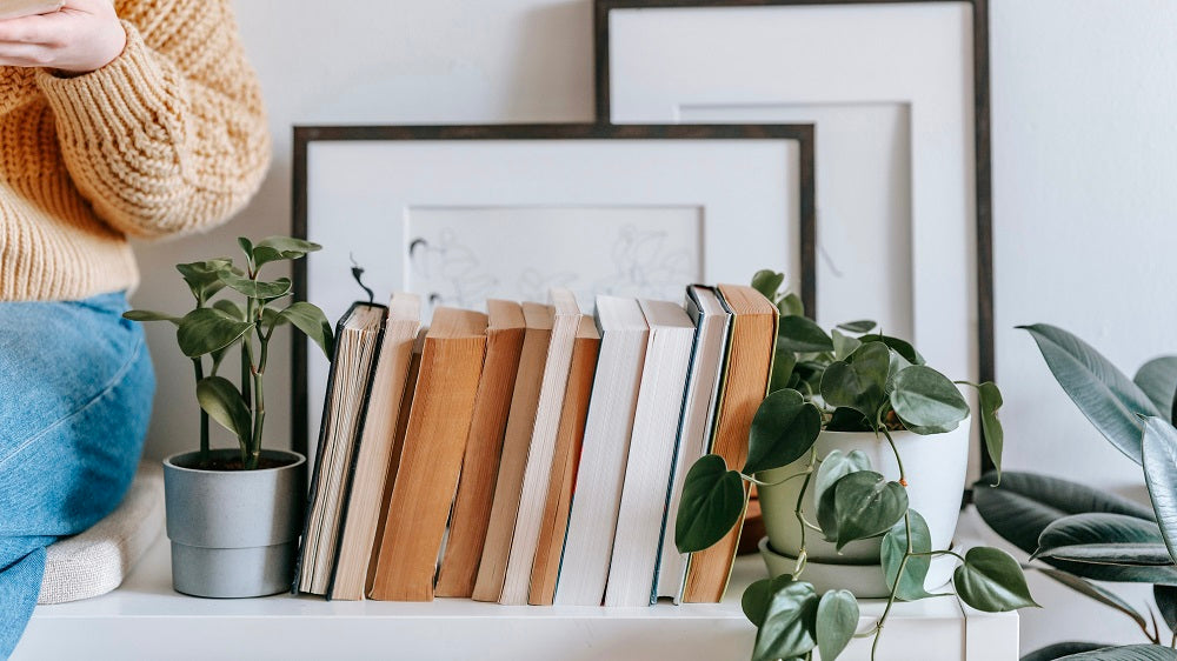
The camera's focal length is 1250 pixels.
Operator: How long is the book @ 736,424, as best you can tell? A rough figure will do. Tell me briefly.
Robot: About 8 in.
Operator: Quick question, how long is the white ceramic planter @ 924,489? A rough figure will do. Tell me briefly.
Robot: Estimated 5 in.
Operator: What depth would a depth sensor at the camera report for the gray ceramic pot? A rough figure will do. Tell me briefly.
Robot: 32 in, roughly.
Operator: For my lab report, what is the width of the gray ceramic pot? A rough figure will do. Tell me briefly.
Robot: The gray ceramic pot: about 4 in.
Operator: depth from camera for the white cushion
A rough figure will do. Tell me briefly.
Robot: It's roughly 33 in from the lens.
